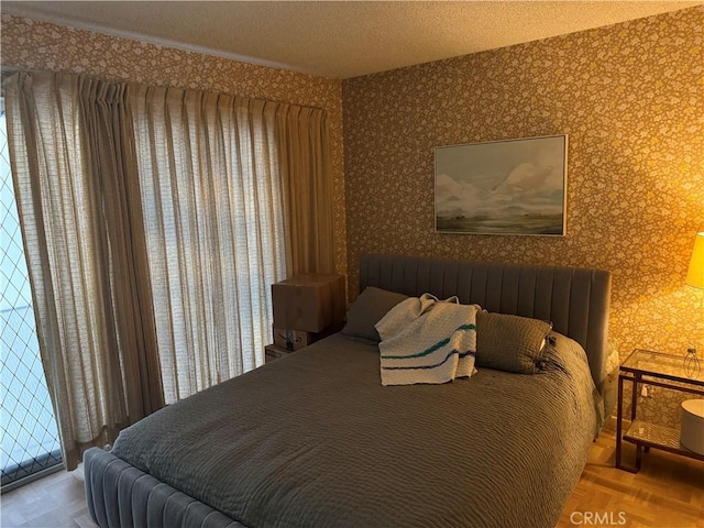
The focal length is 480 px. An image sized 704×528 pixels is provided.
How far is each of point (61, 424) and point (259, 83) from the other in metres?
2.48

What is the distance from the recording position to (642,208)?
284cm

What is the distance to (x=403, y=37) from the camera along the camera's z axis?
2930mm

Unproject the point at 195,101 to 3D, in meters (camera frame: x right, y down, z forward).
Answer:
(-0.99, -1.02, 3.06)

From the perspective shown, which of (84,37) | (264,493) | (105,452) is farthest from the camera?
(84,37)

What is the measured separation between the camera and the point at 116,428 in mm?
2857

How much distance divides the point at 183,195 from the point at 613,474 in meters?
2.98

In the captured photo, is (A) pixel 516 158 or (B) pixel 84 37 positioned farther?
(A) pixel 516 158

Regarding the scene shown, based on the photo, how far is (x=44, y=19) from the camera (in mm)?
2451

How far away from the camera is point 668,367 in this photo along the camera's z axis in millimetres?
2652

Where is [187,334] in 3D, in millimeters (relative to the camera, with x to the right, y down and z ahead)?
(-1070, 462, 3156)

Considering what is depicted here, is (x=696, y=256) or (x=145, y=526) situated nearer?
(x=145, y=526)

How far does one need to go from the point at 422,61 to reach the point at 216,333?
2.41 meters

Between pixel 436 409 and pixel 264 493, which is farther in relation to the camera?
pixel 436 409

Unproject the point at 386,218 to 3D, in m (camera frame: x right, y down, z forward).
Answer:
(0.28, -0.37, 3.93)

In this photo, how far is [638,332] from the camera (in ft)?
9.76

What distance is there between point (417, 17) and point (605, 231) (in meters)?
1.69

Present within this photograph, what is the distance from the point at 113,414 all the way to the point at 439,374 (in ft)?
6.23

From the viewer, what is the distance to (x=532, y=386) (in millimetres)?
2414

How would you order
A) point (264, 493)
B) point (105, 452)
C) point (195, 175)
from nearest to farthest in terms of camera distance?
point (264, 493) → point (105, 452) → point (195, 175)

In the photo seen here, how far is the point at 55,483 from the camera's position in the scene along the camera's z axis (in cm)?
269

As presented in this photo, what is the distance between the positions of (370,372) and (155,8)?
2.15 meters

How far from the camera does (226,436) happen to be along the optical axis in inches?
79.9
